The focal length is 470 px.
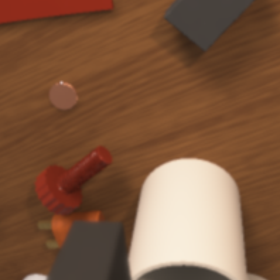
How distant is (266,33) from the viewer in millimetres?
298

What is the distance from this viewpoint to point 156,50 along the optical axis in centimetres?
31.4

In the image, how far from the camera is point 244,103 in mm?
326

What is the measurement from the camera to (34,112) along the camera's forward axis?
0.352 metres

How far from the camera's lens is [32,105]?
1.144 feet

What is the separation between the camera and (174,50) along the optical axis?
313mm

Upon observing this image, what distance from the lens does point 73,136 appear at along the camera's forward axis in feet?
1.175
